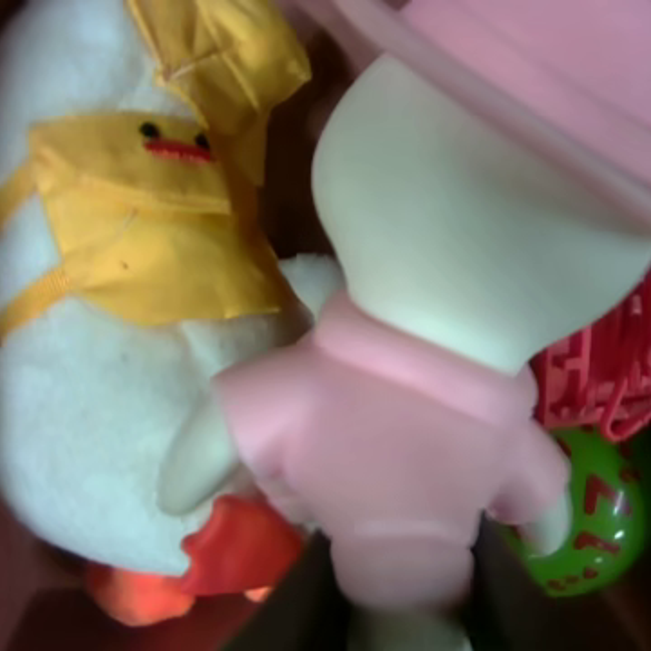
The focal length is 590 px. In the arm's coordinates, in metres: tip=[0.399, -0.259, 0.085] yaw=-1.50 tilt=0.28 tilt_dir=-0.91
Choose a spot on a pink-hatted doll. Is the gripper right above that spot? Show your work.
Pink-hatted doll: pixel (349, 422)
Where the gripper would land: (408, 534)
Offset right in the image ≈ -0.009 m
Offset up in the image ≈ 0.020 m
Image right, in the arm's axes = (cos(yaw), sin(yaw)) = (cos(-1.50), sin(-1.50)) = (0.071, -0.997)
Image up, in the arm's axes = (-sin(yaw), cos(yaw)) = (0.997, 0.071)
Move = offset right * image right + offset up * image up = -0.009 * (0.071, -0.997) + 0.020 * (0.997, 0.071) = (0.019, 0.010) m
Goal = tip + move = (0.399, -0.259) + (0.019, 0.010) = (0.418, -0.249) m
Distance to move = sqrt(0.019^2 + 0.010^2) = 0.021 m
Lined up (within 0.02 m)? 0.021 >= 0.02, so no
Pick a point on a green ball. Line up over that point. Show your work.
Green ball: pixel (615, 480)
Where the gripper would land: (408, 534)
Offset right in the image ≈ 0.061 m
Offset up in the image ≈ -0.018 m, ignoring height (the point only appears above the landing spot because of the viewpoint)
Image right, in the arm's axes = (cos(yaw), sin(yaw)) = (cos(-1.50), sin(-1.50)) = (0.071, -0.997)
Image up, in the arm's axes = (-sin(yaw), cos(yaw)) = (0.997, 0.071)
Move = offset right * image right + offset up * image up = 0.061 * (0.071, -0.997) + (-0.018) * (0.997, 0.071) = (-0.014, -0.062) m
Goal = tip + move = (0.399, -0.259) + (-0.014, -0.062) = (0.385, -0.321) m
Distance to move = sqrt((-0.014)^2 + (-0.062)^2) = 0.064 m
Already lined up (within 0.02 m)? 0.064 >= 0.02, so no
